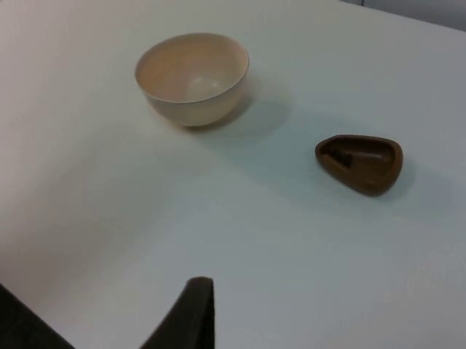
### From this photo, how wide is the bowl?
Roughly 14 cm.

